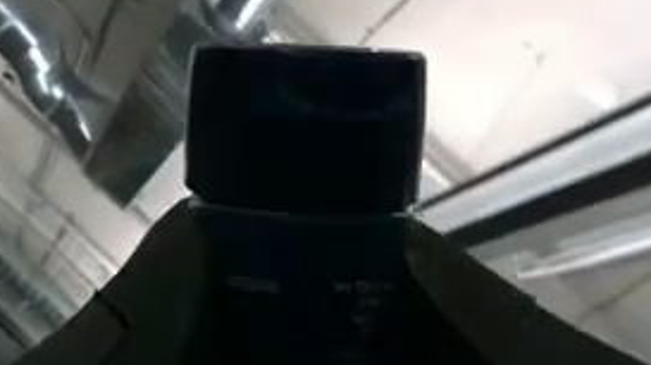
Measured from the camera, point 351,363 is 0.09 m away.
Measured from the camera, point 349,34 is 2.72 m away.
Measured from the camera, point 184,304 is 0.07 m away.
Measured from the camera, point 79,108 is 4.17 m away.
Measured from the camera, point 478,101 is 2.62 m away.
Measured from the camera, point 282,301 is 0.09 m away.
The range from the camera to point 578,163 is 1.48 m.
